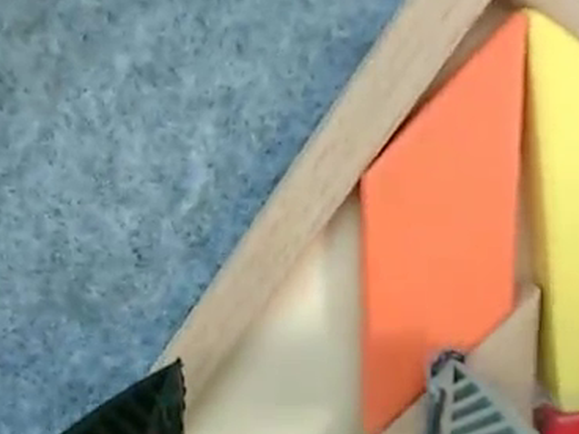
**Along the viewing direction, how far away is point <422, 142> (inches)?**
4.7 in

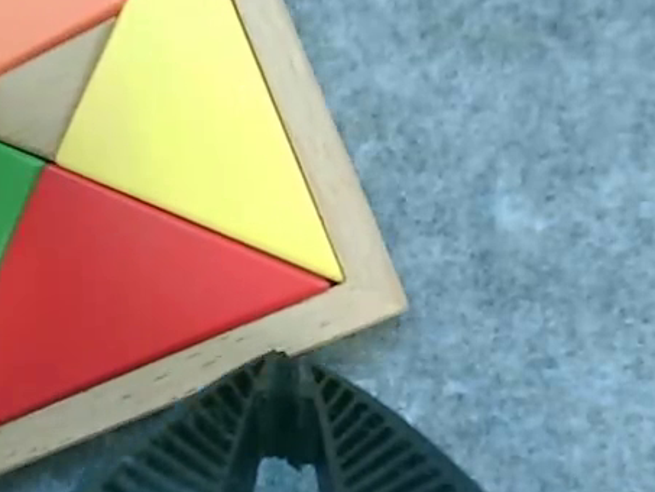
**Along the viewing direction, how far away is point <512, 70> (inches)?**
5.4 in

